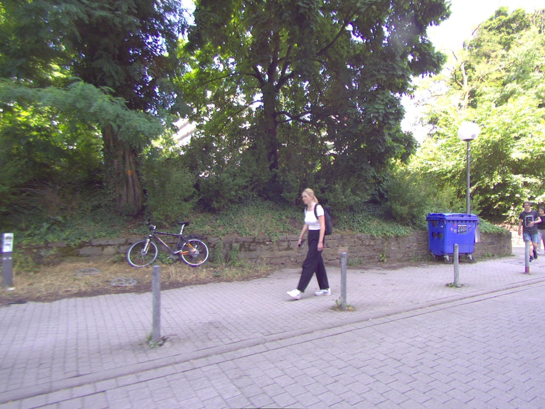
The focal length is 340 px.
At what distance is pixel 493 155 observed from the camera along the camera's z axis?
17.0m

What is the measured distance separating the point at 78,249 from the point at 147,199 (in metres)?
1.64

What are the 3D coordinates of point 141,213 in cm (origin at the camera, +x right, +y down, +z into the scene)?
(-311, 21, 795)

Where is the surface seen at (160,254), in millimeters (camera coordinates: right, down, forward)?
(-2352, 1002, 7011)

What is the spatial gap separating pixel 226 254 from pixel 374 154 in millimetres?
5005

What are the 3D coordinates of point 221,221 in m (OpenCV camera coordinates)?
(-1.26, 0.39, 8.24)

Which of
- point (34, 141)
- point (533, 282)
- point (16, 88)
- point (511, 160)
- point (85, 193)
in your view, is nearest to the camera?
point (16, 88)

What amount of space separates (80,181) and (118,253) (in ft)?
9.09

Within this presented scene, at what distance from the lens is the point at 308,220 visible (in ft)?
19.2

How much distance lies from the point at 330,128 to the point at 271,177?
2.47 m

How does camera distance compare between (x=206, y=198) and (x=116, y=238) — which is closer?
(x=116, y=238)

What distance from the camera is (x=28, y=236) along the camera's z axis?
647 cm

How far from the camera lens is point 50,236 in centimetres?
664

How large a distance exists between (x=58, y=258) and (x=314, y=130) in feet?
30.8

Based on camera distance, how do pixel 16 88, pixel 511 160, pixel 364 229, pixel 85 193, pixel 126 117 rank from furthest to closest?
1. pixel 511 160
2. pixel 364 229
3. pixel 85 193
4. pixel 126 117
5. pixel 16 88

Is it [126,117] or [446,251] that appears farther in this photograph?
[446,251]

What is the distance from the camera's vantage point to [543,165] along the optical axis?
54.6 ft

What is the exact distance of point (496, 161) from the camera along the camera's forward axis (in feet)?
54.7

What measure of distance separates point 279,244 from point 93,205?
4.53 m

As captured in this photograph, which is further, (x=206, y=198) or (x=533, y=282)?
(x=206, y=198)

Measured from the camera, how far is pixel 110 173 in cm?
806

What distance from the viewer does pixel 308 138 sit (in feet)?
42.7

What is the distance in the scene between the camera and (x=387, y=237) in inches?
372
